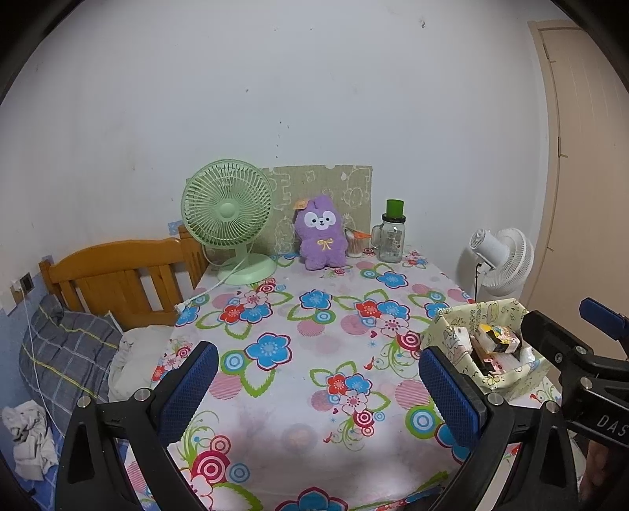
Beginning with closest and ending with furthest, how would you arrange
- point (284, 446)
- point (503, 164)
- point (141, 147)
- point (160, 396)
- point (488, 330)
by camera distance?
point (160, 396)
point (284, 446)
point (488, 330)
point (141, 147)
point (503, 164)

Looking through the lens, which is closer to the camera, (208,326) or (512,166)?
(208,326)

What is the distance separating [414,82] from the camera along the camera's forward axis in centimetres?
58.2

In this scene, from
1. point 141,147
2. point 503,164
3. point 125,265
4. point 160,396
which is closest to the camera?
point 160,396

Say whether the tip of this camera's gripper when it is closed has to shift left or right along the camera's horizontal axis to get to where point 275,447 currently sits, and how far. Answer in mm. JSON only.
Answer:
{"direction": "left", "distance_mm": 53}

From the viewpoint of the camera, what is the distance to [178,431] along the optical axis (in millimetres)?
65

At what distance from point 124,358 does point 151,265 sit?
0.335 metres

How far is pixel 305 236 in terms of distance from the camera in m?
0.684

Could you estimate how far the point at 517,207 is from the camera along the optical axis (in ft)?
2.797

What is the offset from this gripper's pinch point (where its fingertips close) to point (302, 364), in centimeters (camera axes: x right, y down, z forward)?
(-2.4, 11.5, 25.2)

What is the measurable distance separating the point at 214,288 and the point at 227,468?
470 mm

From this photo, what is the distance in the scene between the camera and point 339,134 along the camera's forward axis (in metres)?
0.655

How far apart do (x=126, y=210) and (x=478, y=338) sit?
1.015m

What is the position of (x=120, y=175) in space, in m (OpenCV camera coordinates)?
(-0.669, -0.339, 0.566)

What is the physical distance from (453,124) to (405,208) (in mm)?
398

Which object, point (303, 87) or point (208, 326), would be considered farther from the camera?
point (303, 87)

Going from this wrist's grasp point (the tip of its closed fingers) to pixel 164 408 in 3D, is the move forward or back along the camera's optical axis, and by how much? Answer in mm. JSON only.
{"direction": "back", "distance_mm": 70}

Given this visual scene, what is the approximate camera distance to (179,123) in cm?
54.7

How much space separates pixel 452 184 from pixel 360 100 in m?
0.460

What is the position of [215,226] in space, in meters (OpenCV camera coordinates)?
(-0.228, -0.108, 0.503)

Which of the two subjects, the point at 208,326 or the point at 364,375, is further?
the point at 208,326

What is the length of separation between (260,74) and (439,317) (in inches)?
30.58

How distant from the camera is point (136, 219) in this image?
2.128ft

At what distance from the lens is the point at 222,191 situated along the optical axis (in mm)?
476

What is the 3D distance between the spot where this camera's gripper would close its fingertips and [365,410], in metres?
0.239

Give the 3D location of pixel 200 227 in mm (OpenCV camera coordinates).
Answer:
(-267, -109, 500)

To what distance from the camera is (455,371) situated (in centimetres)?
8.3
